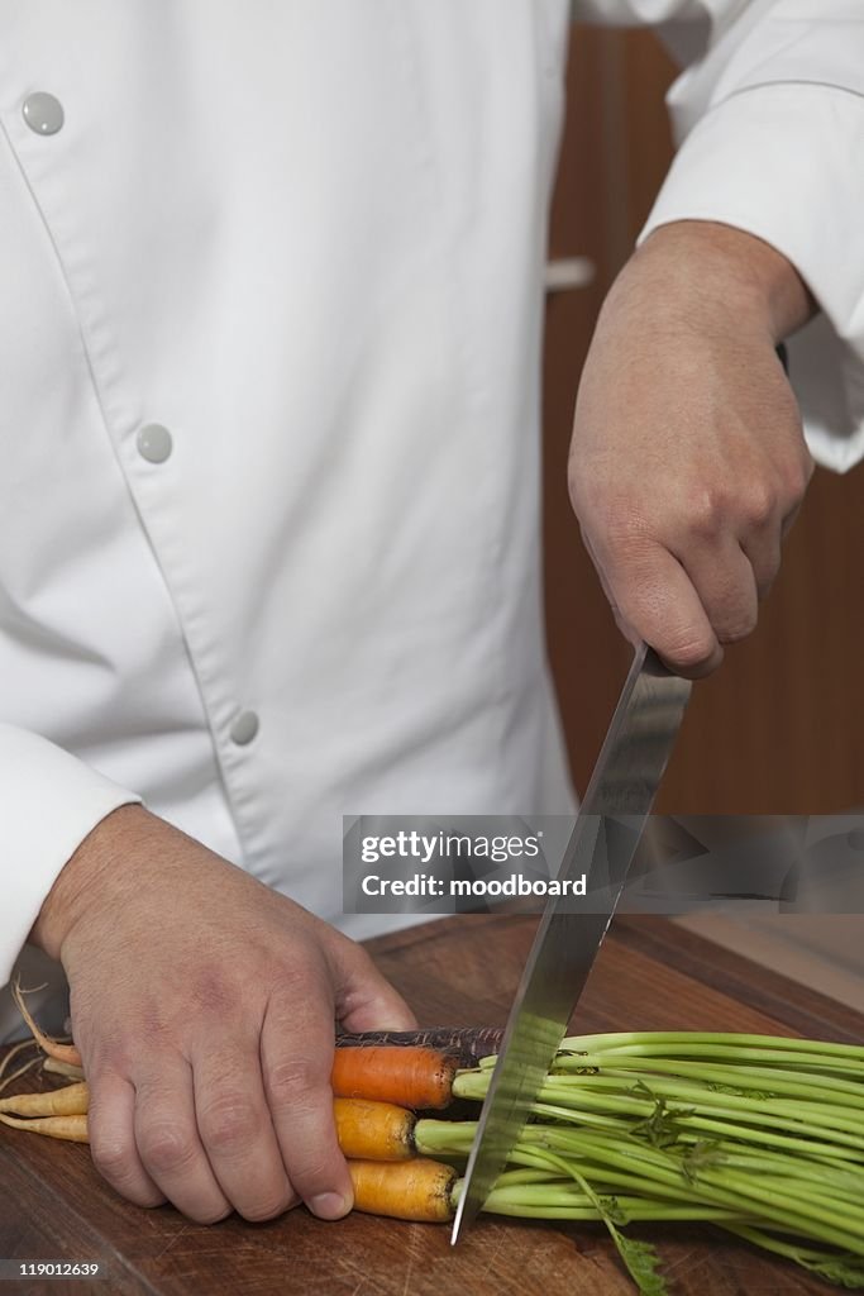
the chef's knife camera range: 77 cm
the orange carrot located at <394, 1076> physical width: 2 cm
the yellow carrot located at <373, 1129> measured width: 2 cm
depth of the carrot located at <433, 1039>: 79 cm
